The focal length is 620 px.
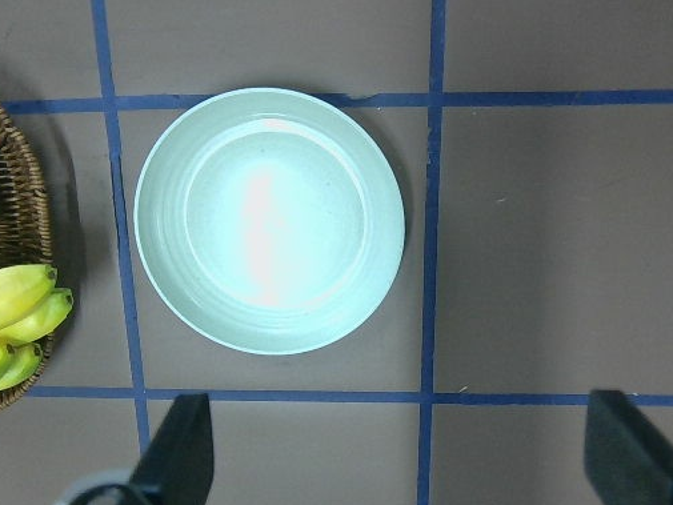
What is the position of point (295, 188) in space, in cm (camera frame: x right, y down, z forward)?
(-3.0, -4.7, 46.3)

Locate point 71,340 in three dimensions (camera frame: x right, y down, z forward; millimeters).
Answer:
(-217, 72, 516)

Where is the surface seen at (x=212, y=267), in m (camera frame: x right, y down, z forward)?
(-0.095, 0.011, 0.484)

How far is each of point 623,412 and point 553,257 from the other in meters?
0.357

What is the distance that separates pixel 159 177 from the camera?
1.490 feet

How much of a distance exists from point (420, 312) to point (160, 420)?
238 millimetres

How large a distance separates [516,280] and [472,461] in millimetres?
162

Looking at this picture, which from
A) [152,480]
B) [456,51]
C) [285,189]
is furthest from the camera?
[285,189]

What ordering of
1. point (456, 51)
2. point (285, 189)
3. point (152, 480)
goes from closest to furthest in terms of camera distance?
point (152, 480) < point (456, 51) < point (285, 189)

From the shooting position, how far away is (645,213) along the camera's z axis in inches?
17.85

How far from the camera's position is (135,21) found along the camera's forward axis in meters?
0.447

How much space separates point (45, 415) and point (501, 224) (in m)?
0.411

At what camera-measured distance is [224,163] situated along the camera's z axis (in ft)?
1.508

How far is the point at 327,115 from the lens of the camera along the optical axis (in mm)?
435

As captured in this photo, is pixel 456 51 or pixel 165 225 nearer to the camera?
pixel 456 51

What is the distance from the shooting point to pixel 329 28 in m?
0.437

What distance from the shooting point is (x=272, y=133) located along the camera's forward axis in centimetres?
45.1

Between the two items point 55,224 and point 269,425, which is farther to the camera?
point 269,425

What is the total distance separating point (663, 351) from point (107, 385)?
450 mm

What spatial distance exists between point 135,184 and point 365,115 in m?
0.182

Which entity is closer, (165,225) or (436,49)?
(436,49)

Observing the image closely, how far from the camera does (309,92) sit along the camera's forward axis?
45.0 centimetres

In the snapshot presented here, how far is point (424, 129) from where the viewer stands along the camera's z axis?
0.450 m
